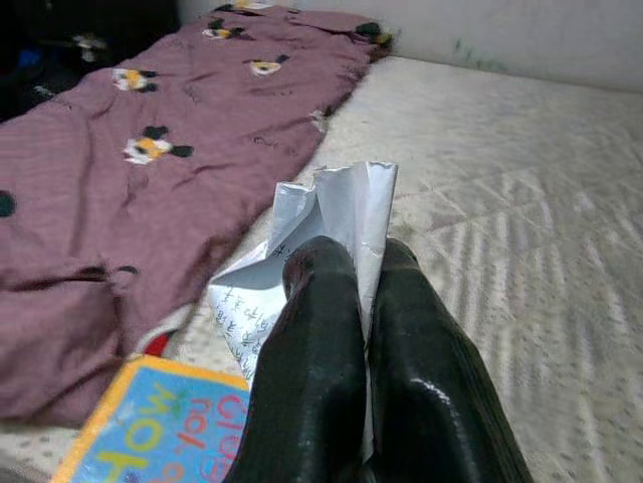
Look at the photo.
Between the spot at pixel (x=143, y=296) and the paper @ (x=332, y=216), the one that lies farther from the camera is the spot at pixel (x=143, y=296).
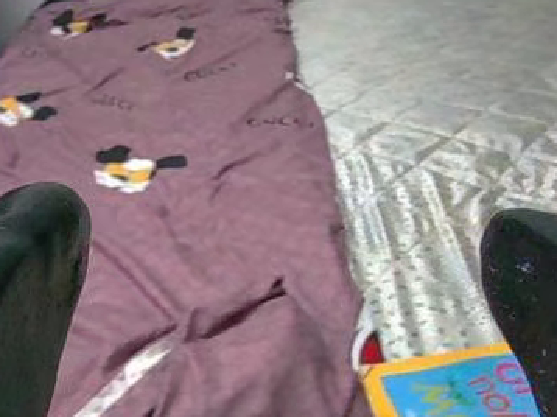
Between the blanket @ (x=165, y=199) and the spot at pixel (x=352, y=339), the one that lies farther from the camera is the blanket @ (x=165, y=199).
